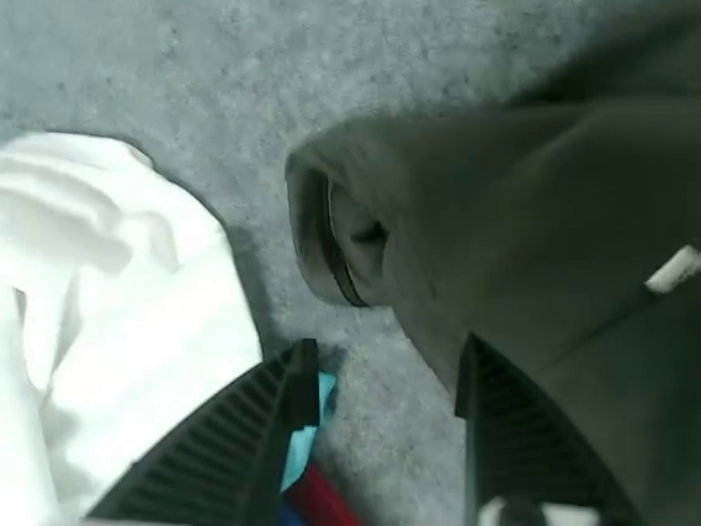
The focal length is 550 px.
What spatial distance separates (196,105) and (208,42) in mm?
29

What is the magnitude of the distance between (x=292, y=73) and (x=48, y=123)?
0.132 meters

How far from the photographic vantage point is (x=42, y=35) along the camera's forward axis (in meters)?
0.284

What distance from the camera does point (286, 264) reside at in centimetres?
24.1

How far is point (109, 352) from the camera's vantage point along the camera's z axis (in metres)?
0.226

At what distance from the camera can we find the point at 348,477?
0.231 meters

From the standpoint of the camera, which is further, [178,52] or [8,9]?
[8,9]

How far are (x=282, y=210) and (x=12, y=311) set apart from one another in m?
0.117

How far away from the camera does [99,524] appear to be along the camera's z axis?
7.5cm

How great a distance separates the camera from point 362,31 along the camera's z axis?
0.236m

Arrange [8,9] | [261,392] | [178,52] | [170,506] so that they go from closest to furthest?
[170,506]
[261,392]
[178,52]
[8,9]

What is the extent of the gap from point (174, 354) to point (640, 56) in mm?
210

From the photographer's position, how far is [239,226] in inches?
9.74

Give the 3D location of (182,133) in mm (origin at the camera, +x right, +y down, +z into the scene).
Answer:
(-77, -60, 257)

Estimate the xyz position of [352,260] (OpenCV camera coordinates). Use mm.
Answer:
(1, -1, 214)

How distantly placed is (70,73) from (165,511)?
0.858 feet

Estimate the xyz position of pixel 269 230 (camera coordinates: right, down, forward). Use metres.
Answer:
(-0.036, -0.014, 0.244)

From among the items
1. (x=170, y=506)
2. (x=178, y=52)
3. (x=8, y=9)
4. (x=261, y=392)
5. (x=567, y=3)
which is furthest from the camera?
(x=8, y=9)

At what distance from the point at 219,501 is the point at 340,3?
214 millimetres

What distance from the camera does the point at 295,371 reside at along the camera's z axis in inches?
4.69

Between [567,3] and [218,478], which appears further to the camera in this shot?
[567,3]

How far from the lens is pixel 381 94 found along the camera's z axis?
0.232 meters

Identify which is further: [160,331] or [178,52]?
[178,52]
